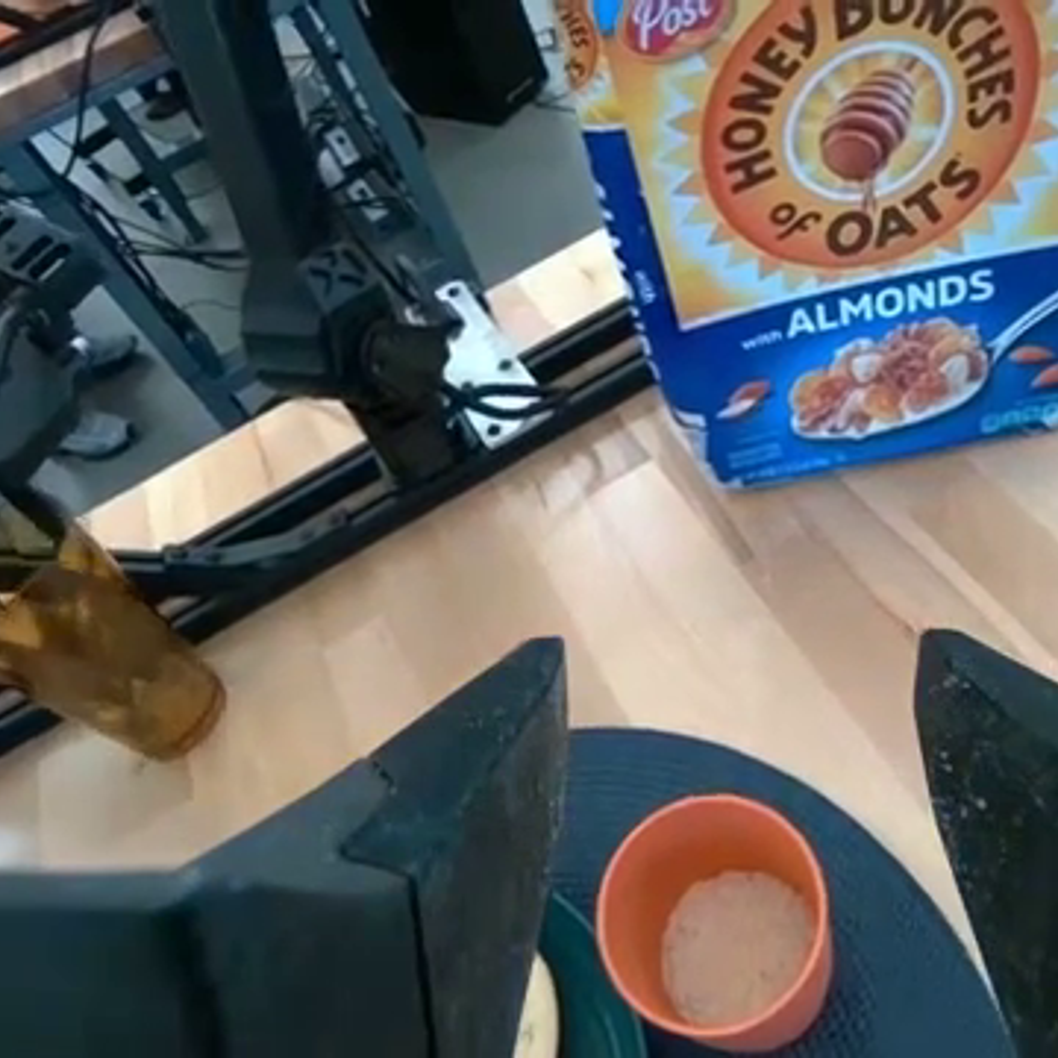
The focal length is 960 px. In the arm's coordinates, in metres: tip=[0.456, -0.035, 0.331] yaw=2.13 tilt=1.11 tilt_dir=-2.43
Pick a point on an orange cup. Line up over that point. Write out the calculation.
Orange cup: at (709, 927)
Going straight down, the gripper lands: below the image
Error right in the image ≈ -0.081 m
Error up in the image ≈ 0.081 m
Image right, in the arm's axes = (cos(yaw), sin(yaw)) = (cos(2.13), sin(2.13)) = (-0.531, 0.848)
Image up, in the arm's axes = (-sin(yaw), cos(yaw)) = (-0.848, -0.531)
Move = error right * image right + error up * image up = -0.081 * (-0.531, 0.848) + 0.081 * (-0.848, -0.531) = (-0.026, -0.112) m
Target = tip + move = (0.456, -0.035) + (-0.026, -0.112) = (0.430, -0.147) m
Distance to move = sqrt((-0.026)^2 + (-0.112)^2) = 0.115 m
Lined up already (within 0.02 m)? 0.115 >= 0.02, so no
